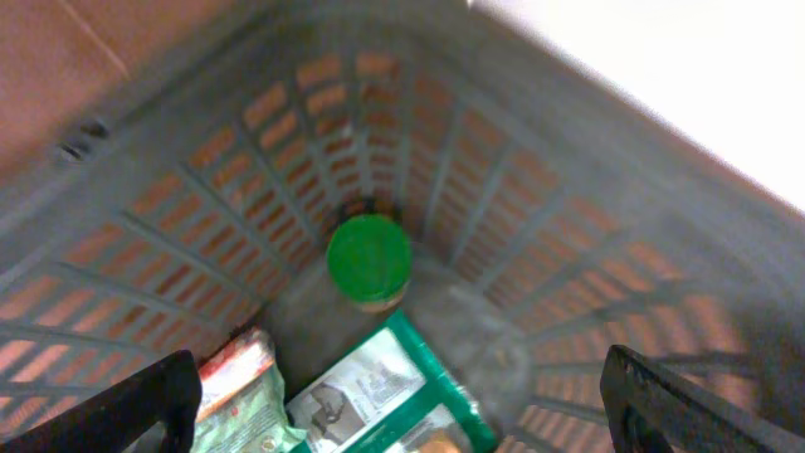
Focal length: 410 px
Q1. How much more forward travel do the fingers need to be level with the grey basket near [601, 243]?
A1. The grey basket near [601, 243] is 13 centimeters ahead.

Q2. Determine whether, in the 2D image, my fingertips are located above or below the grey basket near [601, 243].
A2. In the 2D image, the fingertips are below the grey basket near [601, 243].

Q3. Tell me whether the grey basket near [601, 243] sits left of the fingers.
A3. nope

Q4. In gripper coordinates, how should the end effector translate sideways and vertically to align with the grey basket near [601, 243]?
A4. It's 11 centimeters to the right and 3 centimeters down in the gripper's frame.

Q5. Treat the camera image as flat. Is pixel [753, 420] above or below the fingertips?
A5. Pixel [753, 420] appears below the fingertips in the camera image.

